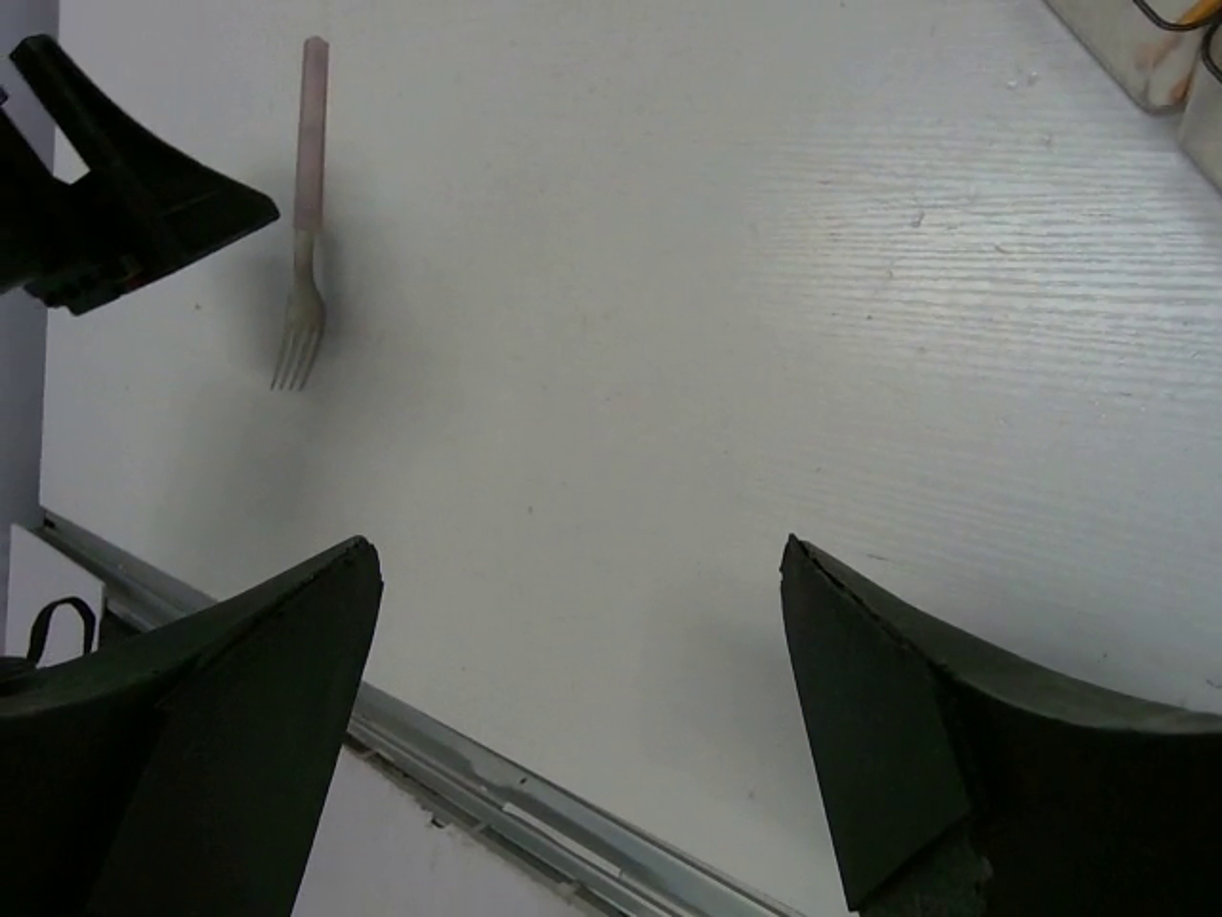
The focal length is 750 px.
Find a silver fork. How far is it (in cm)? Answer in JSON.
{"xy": [308, 310], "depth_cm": 47.1}
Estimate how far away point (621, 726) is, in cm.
35.7
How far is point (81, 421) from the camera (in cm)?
64.8
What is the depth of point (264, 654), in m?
0.099
